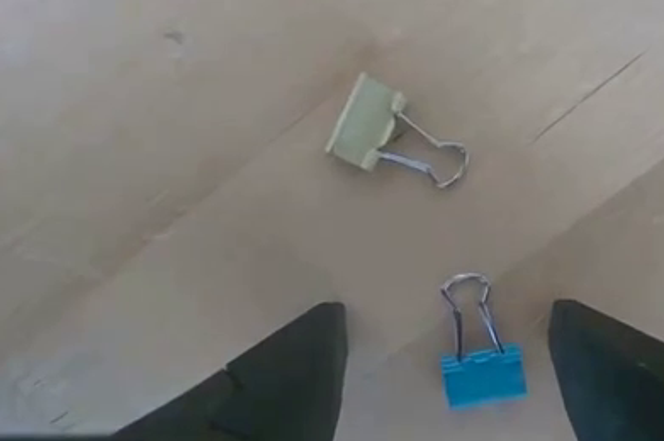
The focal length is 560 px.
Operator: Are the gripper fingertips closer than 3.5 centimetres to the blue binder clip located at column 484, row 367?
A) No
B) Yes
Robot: B
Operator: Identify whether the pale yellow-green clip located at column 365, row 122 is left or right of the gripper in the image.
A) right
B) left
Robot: B
